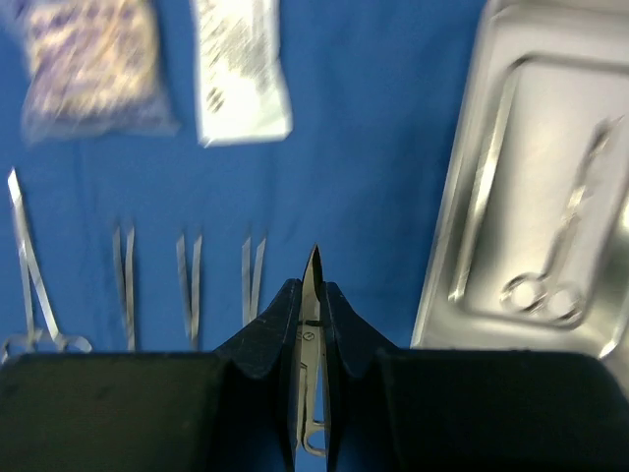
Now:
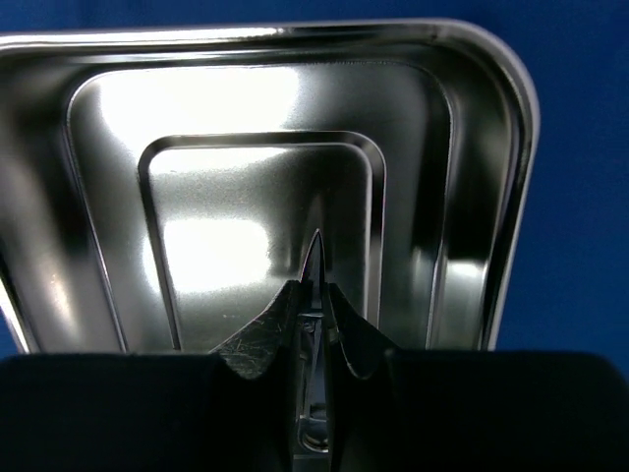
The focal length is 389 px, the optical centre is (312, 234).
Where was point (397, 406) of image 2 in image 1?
on the gripper
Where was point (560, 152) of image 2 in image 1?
out of view
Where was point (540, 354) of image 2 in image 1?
on the gripper
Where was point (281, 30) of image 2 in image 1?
out of view
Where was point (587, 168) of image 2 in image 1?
out of view
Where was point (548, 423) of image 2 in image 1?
on the gripper
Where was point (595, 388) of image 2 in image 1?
on the gripper
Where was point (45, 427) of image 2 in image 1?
on the gripper
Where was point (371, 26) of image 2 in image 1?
out of view
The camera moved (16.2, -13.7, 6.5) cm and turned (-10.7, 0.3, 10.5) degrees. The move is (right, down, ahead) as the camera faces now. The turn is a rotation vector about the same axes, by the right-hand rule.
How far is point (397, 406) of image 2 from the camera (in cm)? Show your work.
In image 1: it moves with the camera, so can't triangulate
Estimated depth ≈ 3.0 cm
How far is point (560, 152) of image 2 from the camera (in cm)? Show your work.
In image 1: out of view, so can't triangulate
Estimated depth ≈ 14.0 cm
